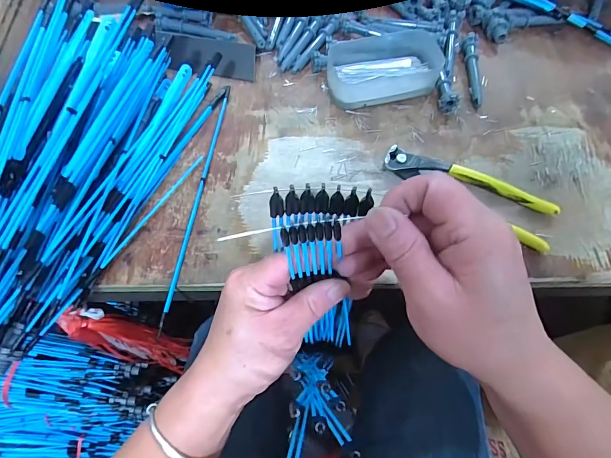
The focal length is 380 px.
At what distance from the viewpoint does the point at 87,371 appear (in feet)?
1.992

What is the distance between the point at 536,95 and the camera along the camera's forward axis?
439 mm

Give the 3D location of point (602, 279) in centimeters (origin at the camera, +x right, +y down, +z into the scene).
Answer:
(26.8, 4.6, 34.3)

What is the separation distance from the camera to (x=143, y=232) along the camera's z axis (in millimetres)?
347

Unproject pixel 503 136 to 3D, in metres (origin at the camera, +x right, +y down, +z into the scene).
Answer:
(0.212, -0.100, 0.408)

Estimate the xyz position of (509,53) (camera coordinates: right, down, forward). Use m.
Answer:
(0.250, -0.215, 0.465)

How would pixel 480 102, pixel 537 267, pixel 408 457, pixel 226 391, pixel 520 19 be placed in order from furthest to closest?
pixel 520 19
pixel 480 102
pixel 408 457
pixel 537 267
pixel 226 391

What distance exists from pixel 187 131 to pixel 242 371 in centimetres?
26.1

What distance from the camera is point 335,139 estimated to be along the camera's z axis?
400 mm

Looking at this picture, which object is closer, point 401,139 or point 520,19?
point 401,139

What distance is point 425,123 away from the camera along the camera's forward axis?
1.353 ft

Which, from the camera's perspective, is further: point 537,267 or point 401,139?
point 401,139

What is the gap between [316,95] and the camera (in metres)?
0.425

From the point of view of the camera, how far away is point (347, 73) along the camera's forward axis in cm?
41.6

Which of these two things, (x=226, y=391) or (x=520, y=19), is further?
(x=520, y=19)

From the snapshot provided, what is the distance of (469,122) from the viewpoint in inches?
16.36

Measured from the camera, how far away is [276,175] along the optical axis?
0.378 metres

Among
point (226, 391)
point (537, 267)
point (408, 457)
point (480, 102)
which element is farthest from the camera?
point (480, 102)

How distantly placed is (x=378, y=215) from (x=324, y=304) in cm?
8.0

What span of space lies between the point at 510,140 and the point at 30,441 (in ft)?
3.416

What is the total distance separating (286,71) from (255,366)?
0.335 m

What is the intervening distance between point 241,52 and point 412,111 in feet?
0.657

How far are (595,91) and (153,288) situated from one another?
53.3 cm
